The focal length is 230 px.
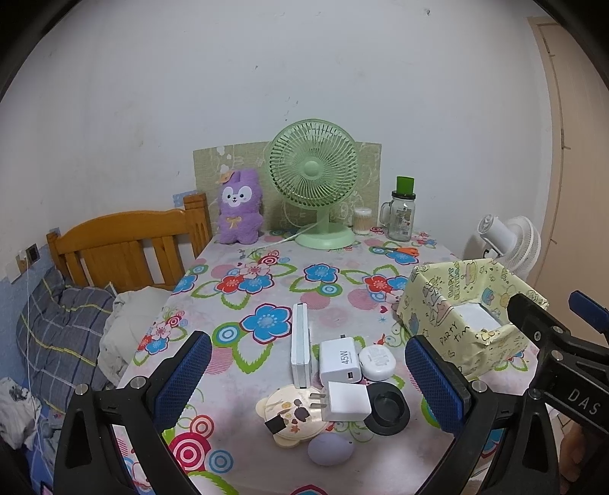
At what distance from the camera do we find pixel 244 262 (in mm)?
552

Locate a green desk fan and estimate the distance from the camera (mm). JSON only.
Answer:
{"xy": [314, 183], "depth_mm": 492}

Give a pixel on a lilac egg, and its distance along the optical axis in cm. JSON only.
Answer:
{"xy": [329, 449], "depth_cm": 17.7}

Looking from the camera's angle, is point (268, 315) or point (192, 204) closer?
point (268, 315)

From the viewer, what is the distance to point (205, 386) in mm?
248

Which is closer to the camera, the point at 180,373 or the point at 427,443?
the point at 180,373

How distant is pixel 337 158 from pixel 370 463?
0.518 meters

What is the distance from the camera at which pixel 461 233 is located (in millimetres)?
807

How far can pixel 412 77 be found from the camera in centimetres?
53.0

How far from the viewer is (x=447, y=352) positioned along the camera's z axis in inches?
8.84

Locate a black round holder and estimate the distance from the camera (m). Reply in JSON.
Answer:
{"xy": [386, 408], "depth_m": 0.214}

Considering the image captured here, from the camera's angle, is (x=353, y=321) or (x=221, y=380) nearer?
(x=221, y=380)

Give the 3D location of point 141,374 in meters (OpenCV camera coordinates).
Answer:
(-0.237, 0.154, 0.247)

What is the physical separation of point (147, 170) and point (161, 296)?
44.5cm

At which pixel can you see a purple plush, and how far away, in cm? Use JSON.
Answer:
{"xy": [239, 208], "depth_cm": 61.3}

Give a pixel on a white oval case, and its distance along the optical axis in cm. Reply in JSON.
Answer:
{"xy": [378, 362], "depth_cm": 26.1}

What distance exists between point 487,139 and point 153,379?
1.099m

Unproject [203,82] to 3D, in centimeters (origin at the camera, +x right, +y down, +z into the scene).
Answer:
(-32.0, -57.0, 50.5)

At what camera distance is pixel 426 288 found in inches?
10.67

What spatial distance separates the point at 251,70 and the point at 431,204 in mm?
756

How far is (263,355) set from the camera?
0.302 m

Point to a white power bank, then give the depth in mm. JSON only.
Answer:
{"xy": [300, 345], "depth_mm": 256}

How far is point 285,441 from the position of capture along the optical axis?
18.6 cm
